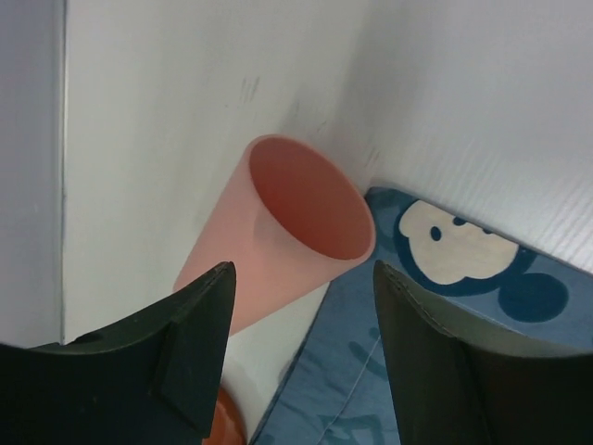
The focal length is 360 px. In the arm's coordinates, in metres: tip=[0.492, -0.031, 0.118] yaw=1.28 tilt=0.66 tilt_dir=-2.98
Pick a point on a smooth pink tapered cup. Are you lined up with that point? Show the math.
Smooth pink tapered cup: at (279, 233)
Spot straight below the gripper: (352, 213)
Gap right in the picture ≈ -0.016 m
Gap up in the picture ≈ 0.010 m (measured in the arm's xy plane; from this camera angle, the point appears below the landing spot)
Picture right, in the arm's axes = (cos(yaw), sin(yaw)) = (cos(1.28), sin(1.28)) = (0.287, 0.958)
Picture up, in the arm's axes = (-sin(yaw), cos(yaw)) = (-0.958, 0.287)
Move = gap right × picture right + gap up × picture up = -0.016 × (0.287, 0.958) + 0.010 × (-0.958, 0.287) = (-0.014, -0.012) m
Target = tip + move = (0.492, -0.031) + (-0.014, -0.012) = (0.478, -0.043) m
Distance to move = √((-0.014)² + (-0.012)²) = 0.018 m
Lined up (within 0.02 m)? 0.018 < 0.02, so yes
